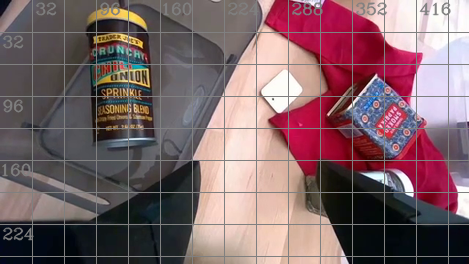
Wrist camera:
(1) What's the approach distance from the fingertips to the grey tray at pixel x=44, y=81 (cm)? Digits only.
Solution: 12.5
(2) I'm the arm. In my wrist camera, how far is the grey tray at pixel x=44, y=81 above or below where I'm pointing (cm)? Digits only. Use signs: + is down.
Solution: -2.4
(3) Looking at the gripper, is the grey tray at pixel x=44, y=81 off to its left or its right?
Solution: left
